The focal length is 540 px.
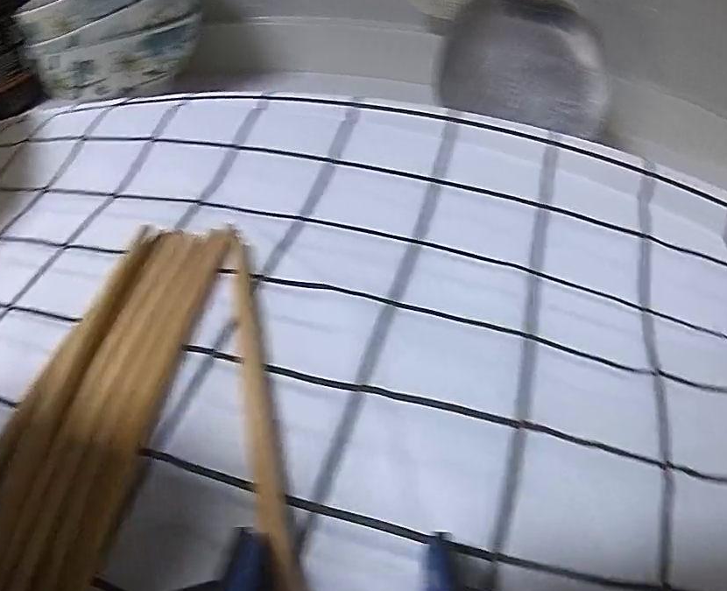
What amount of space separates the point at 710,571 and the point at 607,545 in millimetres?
34

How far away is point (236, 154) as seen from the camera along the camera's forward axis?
246 mm

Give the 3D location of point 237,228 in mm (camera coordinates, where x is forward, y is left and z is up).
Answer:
(213, 50, 28)

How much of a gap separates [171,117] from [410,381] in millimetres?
199

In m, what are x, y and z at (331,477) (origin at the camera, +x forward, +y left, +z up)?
(0.133, 0.008, -0.047)

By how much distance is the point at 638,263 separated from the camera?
20.7 cm

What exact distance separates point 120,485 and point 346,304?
0.305 feet

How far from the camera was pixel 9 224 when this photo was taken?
0.22 m

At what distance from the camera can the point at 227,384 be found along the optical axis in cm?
15.4

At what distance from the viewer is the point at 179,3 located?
29.4 cm

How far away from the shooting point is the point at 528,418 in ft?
0.49

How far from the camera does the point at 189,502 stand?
4.91 inches

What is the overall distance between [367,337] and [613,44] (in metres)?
0.30

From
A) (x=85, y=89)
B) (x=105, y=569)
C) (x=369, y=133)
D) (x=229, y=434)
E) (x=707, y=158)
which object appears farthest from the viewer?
(x=707, y=158)

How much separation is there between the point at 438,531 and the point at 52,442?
11.0cm

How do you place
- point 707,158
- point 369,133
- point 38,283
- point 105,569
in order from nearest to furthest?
point 105,569 → point 38,283 → point 369,133 → point 707,158

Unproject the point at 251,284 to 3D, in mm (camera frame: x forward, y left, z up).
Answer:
(187, 39, 4)

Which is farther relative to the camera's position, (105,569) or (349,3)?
(349,3)

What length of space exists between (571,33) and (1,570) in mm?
328

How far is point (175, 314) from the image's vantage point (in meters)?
0.17

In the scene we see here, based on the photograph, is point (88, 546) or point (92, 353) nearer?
point (88, 546)

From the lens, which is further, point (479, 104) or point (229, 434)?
point (479, 104)

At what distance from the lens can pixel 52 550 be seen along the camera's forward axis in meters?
0.11
